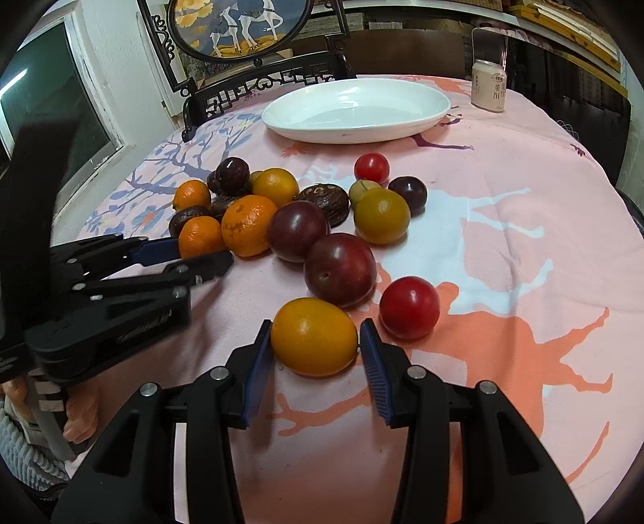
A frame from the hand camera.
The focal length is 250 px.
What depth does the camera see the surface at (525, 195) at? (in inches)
About 6.2 in
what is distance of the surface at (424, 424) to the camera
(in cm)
About 5.2 cm
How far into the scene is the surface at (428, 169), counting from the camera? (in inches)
About 7.9 in
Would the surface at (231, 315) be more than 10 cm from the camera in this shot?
Yes
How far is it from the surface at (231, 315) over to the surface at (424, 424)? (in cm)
About 12.8 cm
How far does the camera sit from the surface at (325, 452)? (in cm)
About 8.8 cm
